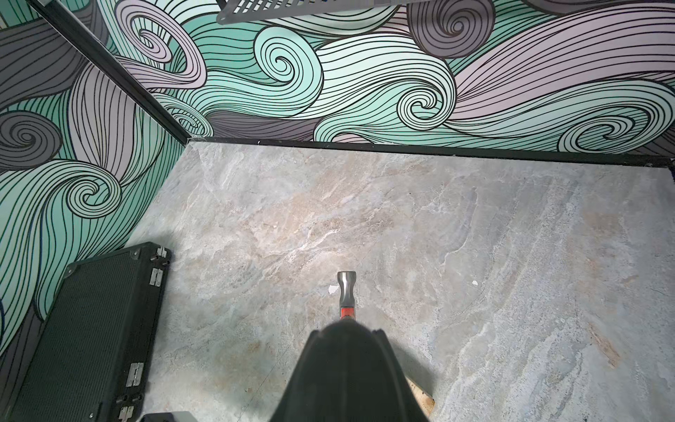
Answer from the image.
(1) Along the viewing direction, how far away is pixel 615,18, in m?
Solution: about 0.316 m
(2) does pixel 246,220 sit closer to the lens than pixel 234,31 does
(Y/N)
Solution: N
(3) Which is closer: pixel 421,62, pixel 185,96?
Solution: pixel 421,62
(4) Can you tell if pixel 496,272 is more than 0.27 m away from the camera? (Y/N)
Solution: Y
(5) How far does pixel 118,337 sit from pixel 185,96, in m?
Solution: about 0.534 m
